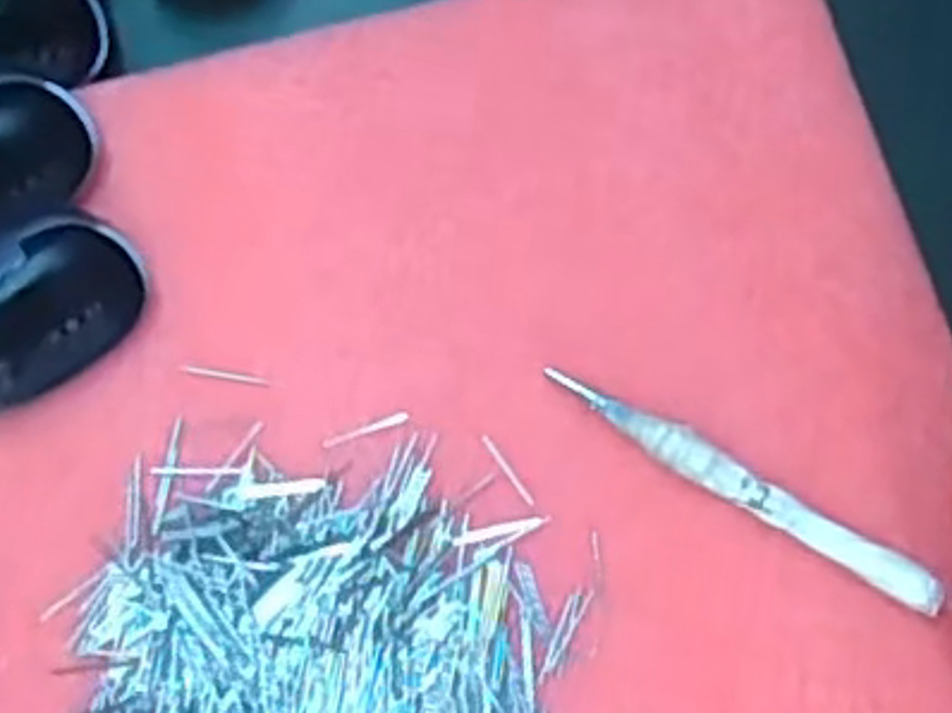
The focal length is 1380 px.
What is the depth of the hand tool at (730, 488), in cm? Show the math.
Edges: (543, 369), (944, 604)
True size across the view ~ 11.6 cm
Size in the image = sqrt((944 - 543)**2 + (604 - 369)**2) = 465 px
Distance = focal length * true size / size in the image = 1380 * 11.6 / 465 = 34.4 cm
